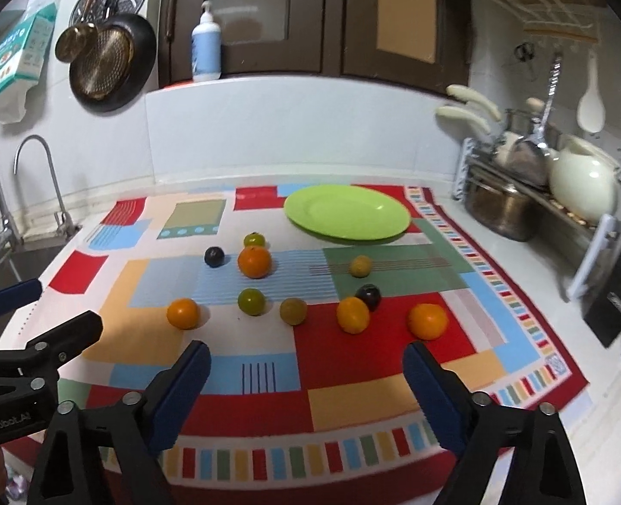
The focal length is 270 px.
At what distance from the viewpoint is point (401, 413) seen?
17.9 cm

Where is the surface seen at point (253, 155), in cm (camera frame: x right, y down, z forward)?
(-11.6, -20.1, 51.4)

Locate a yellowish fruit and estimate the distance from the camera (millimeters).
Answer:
[293, 311], 250 millimeters

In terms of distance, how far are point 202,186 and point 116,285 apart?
0.293 meters

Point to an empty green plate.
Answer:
(347, 213)

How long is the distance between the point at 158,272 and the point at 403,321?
31.2 cm

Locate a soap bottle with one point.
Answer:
[206,39]

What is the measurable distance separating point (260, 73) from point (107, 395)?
60.4cm

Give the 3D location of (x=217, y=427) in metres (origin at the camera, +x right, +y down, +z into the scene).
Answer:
(-0.071, 0.132, 0.162)

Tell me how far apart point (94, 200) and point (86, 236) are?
0.174 m

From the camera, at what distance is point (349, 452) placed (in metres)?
0.152

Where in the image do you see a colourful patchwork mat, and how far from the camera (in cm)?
(346, 372), 21.4 cm

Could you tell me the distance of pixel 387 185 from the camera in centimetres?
57.0

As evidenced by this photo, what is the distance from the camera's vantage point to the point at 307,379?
0.207 meters

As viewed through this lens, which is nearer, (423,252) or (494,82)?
(423,252)

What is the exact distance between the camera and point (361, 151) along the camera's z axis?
54.1cm

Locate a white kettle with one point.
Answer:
(583, 182)

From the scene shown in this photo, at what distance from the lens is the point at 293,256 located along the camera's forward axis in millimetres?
357

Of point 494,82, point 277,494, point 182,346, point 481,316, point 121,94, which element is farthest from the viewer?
point 494,82

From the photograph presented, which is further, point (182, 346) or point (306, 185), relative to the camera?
point (306, 185)

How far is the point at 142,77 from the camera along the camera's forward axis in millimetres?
357

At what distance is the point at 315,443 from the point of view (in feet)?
0.519

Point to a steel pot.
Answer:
(501, 212)
